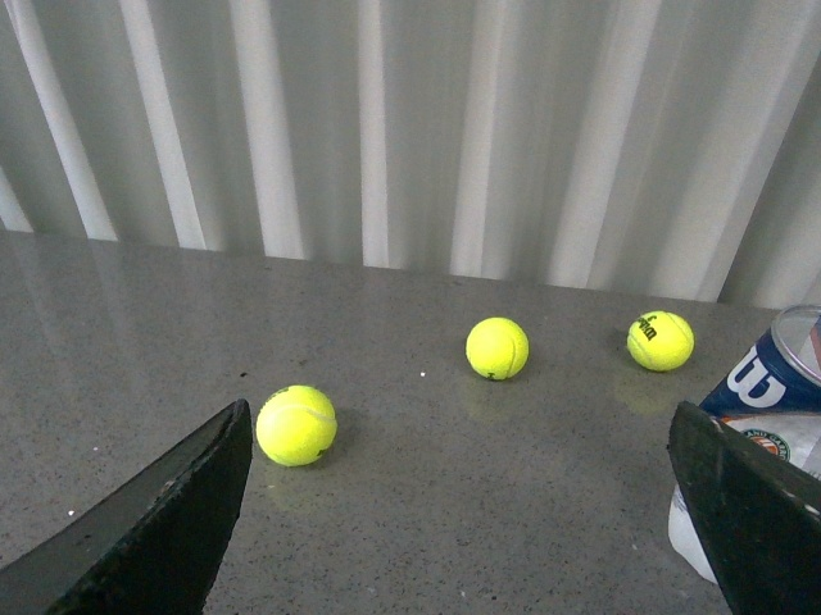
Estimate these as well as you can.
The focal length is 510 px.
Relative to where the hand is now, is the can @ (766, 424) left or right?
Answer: right
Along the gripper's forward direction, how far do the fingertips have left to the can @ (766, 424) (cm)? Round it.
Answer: approx. 16 centimeters
